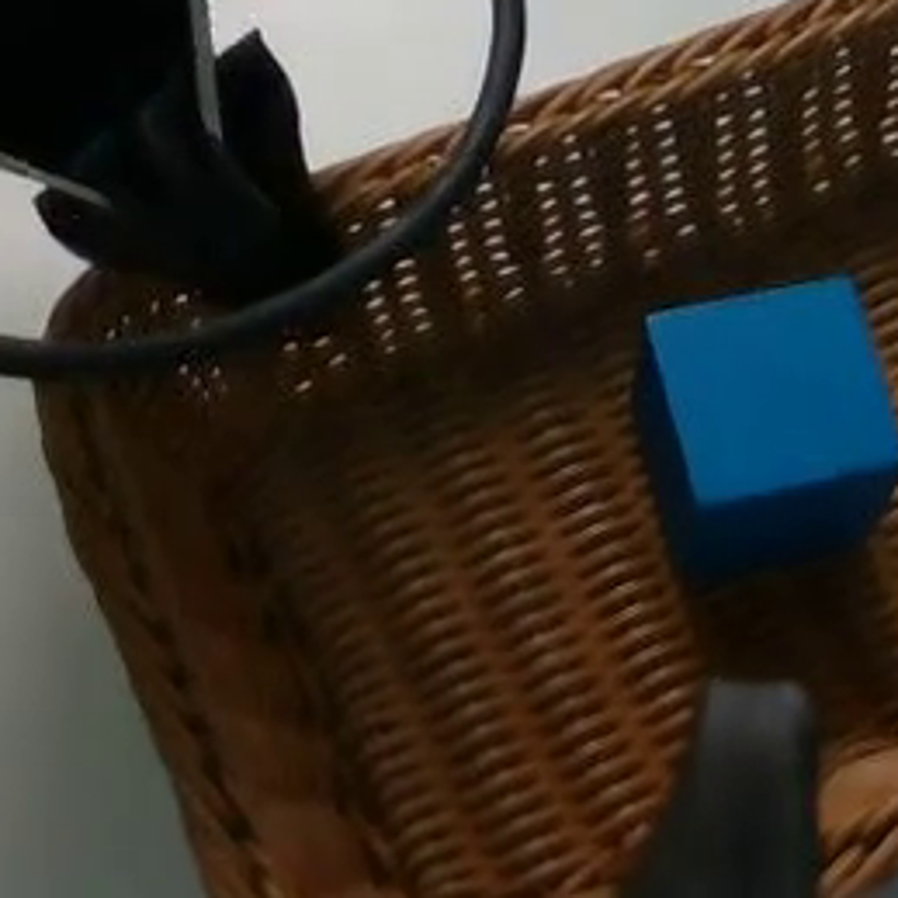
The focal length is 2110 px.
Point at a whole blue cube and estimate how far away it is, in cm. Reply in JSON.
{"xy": [771, 435], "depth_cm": 47.7}
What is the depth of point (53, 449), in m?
0.451
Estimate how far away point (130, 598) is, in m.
0.435
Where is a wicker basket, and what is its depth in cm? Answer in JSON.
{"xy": [417, 646], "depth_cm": 50.2}
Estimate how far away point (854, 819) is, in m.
0.419
